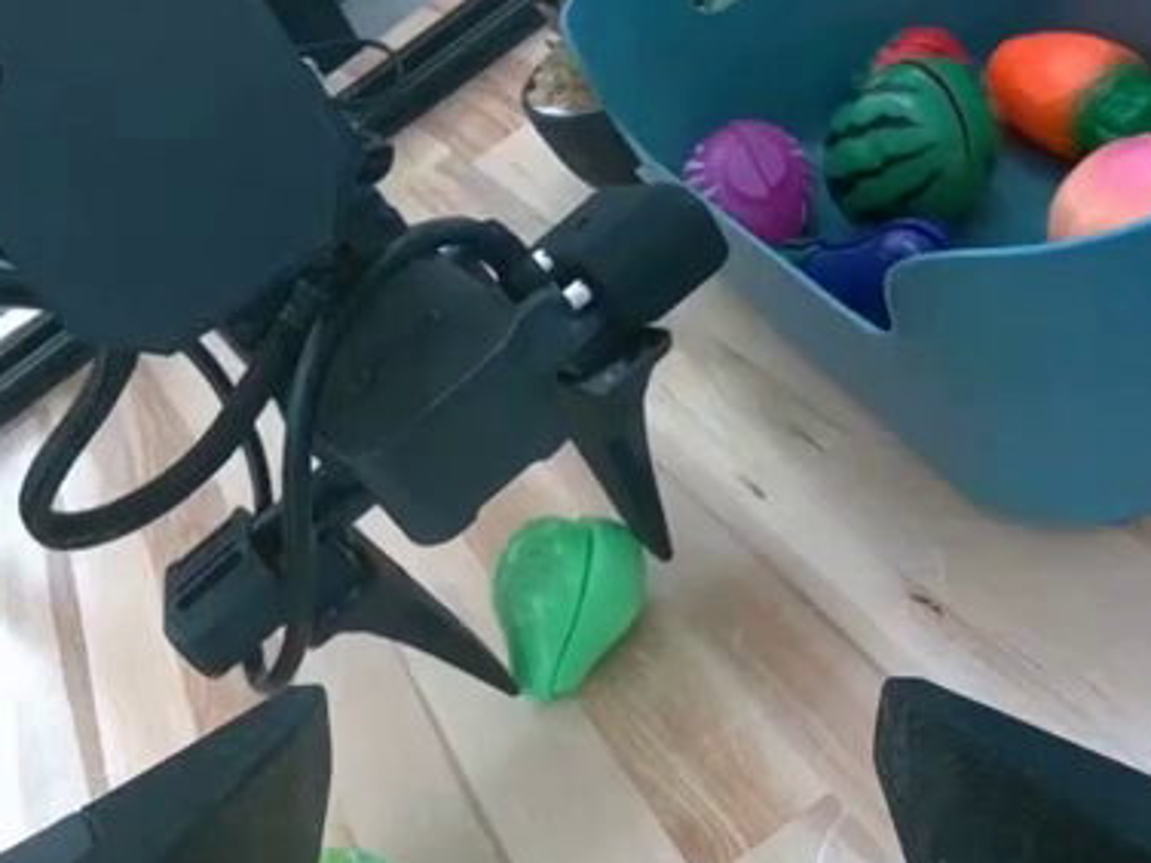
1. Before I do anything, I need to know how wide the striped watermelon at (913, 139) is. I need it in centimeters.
Around 5.6 cm, I'd say.
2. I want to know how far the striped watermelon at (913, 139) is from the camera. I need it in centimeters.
I'd say 34.5 cm.
